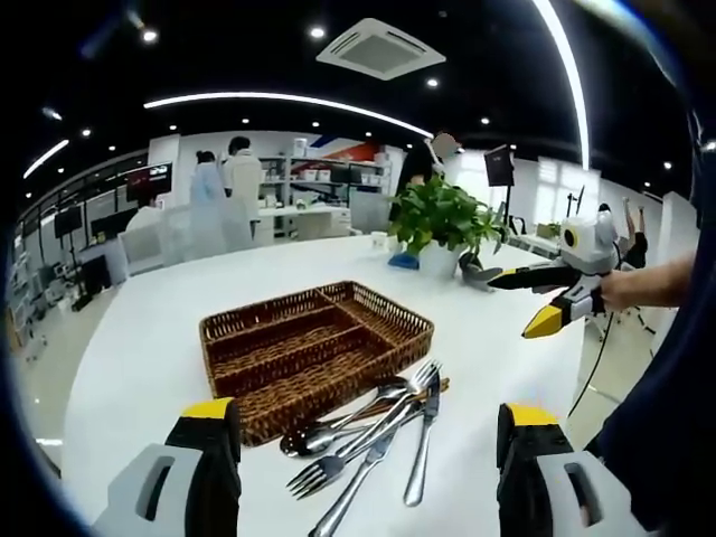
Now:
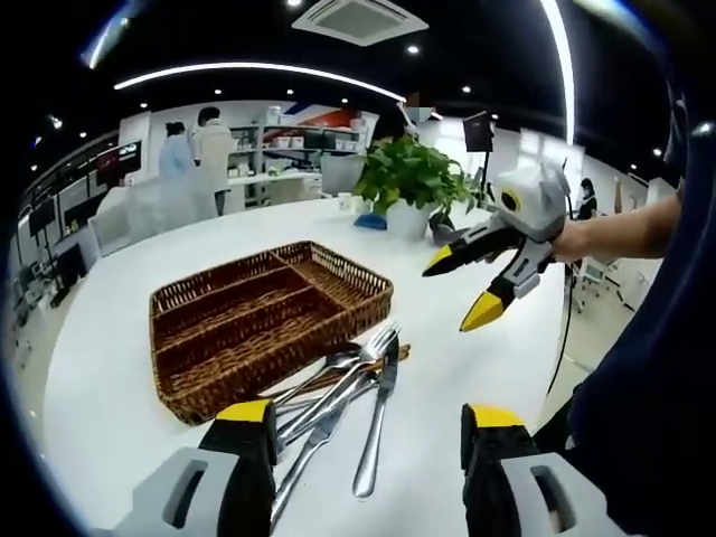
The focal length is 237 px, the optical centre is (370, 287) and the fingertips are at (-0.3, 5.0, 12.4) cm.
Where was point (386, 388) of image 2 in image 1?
[431, 415]
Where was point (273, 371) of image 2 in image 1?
[331, 400]
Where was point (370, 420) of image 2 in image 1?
[418, 441]
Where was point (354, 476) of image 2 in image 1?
[405, 488]
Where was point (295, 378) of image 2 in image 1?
[351, 407]
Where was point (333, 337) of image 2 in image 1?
[383, 371]
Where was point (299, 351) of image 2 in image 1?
[355, 383]
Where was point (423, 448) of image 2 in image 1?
[464, 463]
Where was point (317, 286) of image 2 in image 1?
[366, 325]
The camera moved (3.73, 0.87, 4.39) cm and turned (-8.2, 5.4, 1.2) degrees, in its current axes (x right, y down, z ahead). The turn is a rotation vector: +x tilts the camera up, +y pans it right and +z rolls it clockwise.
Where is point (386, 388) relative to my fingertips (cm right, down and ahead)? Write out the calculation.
Same point in image 1: (431, 415)
Lens distortion: too large to triangulate
Depth ≈ 25.9 cm
Right of the camera ≈ 1.9 cm
Down from the camera ≈ 11.8 cm
From the fingertips = (right, down, depth) - fingertips = (1.9, 11.8, 25.9) - (-0.3, 5.0, 12.4) = (2.2, 6.8, 13.5) cm
Between the fingers? no
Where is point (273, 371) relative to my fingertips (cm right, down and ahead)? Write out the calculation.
Same point in image 1: (331, 400)
Lens distortion: too large to triangulate
Depth ≈ 24.0 cm
Right of the camera ≈ -11.0 cm
Down from the camera ≈ 9.5 cm
From the fingertips = (right, down, depth) - fingertips = (-11.0, 9.5, 24.0) - (-0.3, 5.0, 12.4) = (-10.7, 4.5, 11.6) cm
Between the fingers? no
